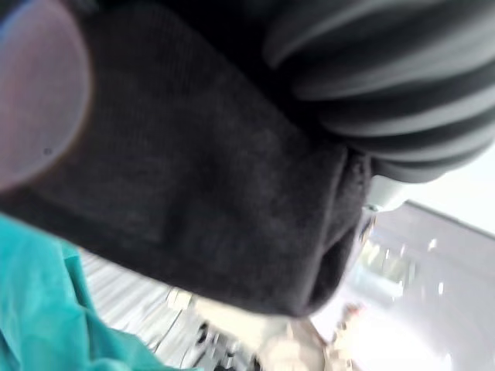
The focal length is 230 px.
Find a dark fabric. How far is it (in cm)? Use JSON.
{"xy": [188, 182], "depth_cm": 6.9}
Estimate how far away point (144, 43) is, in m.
0.063
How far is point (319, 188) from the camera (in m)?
0.070
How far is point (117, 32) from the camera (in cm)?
6.2
